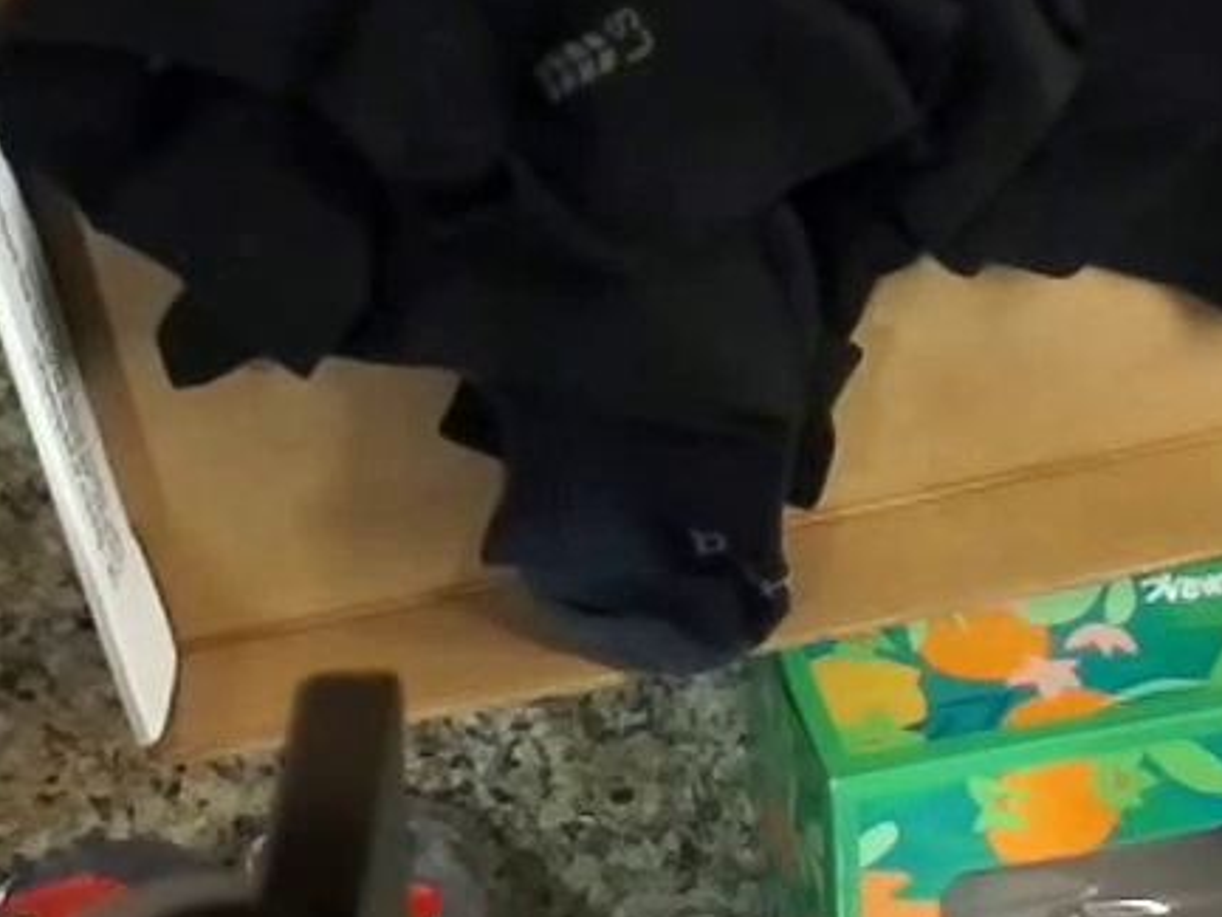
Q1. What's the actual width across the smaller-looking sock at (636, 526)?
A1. 2.6 in

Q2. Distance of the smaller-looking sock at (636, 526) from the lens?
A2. 18.0 in

